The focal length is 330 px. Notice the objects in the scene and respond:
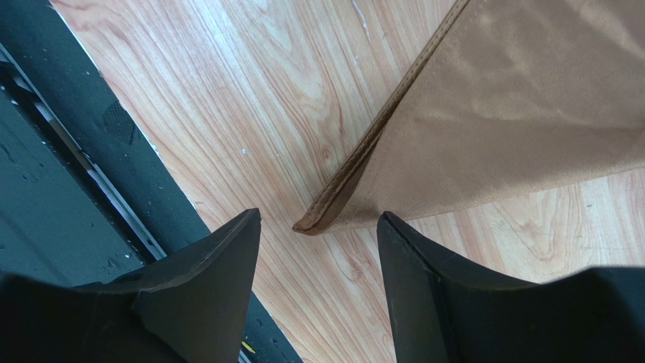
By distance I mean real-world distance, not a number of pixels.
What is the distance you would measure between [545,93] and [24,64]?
0.837 ft

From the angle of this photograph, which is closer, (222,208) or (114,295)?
(114,295)

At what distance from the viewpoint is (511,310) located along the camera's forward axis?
0.05m

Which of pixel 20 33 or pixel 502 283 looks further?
pixel 20 33

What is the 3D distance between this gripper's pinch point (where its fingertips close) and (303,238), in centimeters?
3.5

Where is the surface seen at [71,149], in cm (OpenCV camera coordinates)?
(-12.4, -1.5, 16.1)

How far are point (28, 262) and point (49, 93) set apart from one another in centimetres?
8.7

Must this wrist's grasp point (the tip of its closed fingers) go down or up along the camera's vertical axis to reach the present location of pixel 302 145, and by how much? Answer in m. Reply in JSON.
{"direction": "up", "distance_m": 0.035}

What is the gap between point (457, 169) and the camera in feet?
0.57

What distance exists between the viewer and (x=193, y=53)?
0.487 ft

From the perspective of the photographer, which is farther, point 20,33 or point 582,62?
point 582,62

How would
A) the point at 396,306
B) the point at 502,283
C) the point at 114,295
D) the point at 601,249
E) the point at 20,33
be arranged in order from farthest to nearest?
1. the point at 601,249
2. the point at 20,33
3. the point at 396,306
4. the point at 502,283
5. the point at 114,295

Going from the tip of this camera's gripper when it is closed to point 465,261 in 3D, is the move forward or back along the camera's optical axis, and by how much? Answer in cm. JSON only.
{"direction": "back", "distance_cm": 6.2}

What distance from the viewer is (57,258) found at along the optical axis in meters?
0.17

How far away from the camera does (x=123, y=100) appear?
15.1 centimetres

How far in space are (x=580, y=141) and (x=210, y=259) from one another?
0.20 meters

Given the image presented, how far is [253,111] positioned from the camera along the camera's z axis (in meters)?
0.16

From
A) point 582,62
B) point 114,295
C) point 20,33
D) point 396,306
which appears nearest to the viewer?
point 114,295

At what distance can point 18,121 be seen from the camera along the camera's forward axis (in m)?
0.15

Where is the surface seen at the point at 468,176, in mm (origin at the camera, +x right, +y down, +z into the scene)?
(82, -2, 177)

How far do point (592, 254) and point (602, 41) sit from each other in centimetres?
12.6

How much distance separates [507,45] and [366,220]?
112mm

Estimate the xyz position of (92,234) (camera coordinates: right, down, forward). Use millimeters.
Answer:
(-117, 28, 167)

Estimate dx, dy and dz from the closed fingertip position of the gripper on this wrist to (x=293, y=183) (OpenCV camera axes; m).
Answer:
(-0.013, -0.016, 0.021)

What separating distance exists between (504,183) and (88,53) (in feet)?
0.72

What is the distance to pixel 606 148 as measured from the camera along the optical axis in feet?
0.59

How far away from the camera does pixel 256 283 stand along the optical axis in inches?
7.33
